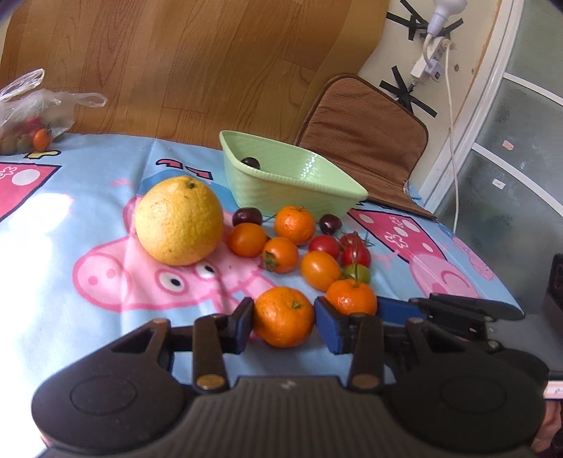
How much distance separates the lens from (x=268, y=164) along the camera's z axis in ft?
1.310

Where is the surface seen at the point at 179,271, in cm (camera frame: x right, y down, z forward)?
(-7.8, 2.1, 17.7)

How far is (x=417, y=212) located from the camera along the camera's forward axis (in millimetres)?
535

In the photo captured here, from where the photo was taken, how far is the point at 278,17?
1.096 ft

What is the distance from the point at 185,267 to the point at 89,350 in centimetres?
9.4

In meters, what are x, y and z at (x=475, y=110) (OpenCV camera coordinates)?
(0.573, -0.403, 0.574)

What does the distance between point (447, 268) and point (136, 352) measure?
0.429m

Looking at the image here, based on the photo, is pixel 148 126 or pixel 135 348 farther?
pixel 148 126

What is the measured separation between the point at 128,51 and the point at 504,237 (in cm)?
96.0

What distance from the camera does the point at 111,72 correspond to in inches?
12.22

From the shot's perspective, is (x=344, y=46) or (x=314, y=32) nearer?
(x=314, y=32)

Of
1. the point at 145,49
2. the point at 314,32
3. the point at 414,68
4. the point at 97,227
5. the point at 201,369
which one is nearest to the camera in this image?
the point at 201,369

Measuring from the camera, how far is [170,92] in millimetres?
383

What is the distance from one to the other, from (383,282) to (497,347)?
6.35 inches

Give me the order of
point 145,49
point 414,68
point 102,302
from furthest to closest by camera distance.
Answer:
point 414,68 → point 145,49 → point 102,302

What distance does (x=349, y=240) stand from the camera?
0.870 ft

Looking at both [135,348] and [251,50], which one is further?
[251,50]

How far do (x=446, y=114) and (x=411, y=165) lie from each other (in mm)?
205

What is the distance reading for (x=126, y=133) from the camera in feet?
1.191

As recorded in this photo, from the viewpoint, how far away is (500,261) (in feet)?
1.822

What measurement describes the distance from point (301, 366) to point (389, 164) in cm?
62.3

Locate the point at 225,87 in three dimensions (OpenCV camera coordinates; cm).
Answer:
(-11.6, -28.6, 41.4)

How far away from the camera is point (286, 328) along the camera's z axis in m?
0.130
